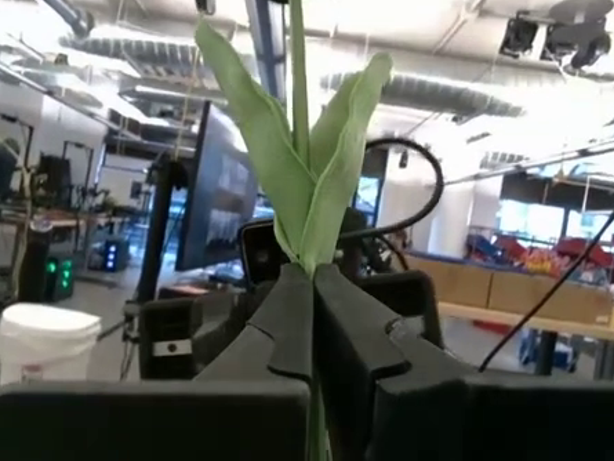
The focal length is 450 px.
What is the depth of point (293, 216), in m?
0.116
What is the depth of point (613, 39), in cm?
344.3
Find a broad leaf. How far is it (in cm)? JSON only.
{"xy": [254, 108], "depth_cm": 12.4}
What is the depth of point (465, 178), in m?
5.054
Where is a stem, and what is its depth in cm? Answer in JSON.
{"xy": [297, 21], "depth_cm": 13.5}
